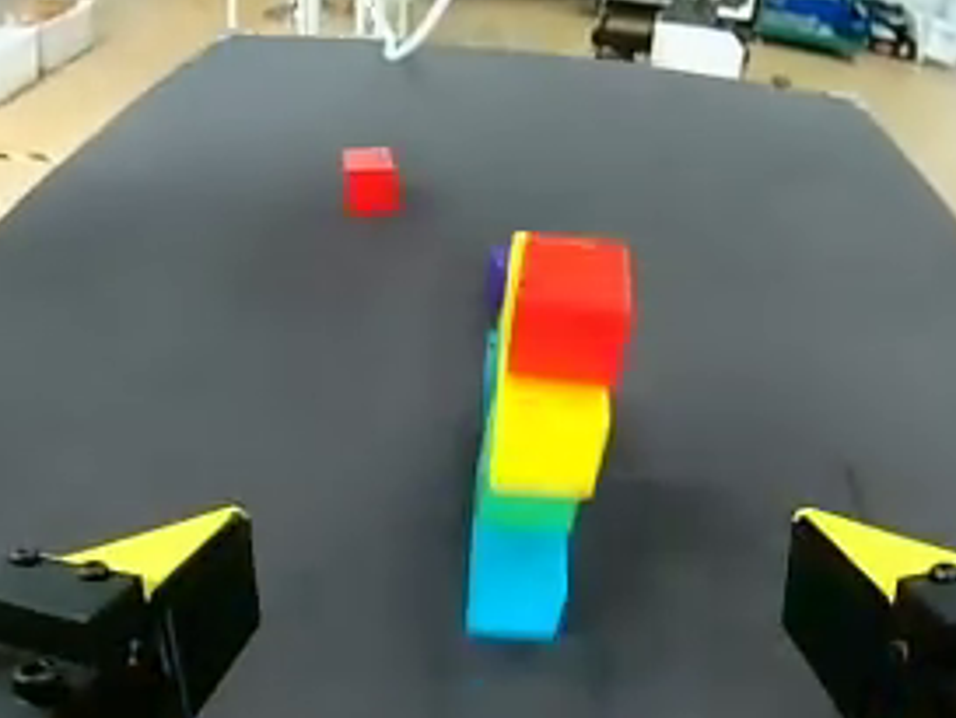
### How far does the camera sit from the yellow cube at pixel (x=551, y=425)?
19.6 cm

### Would you say the yellow cube at pixel (x=551, y=425) is wider than 6.2 cm?
no

### To grasp the red cube at pixel (x=576, y=285), what opening width is needed?
2.9 cm

### Guess how far the red cube at pixel (x=576, y=285) is from the lens.
19.0 cm

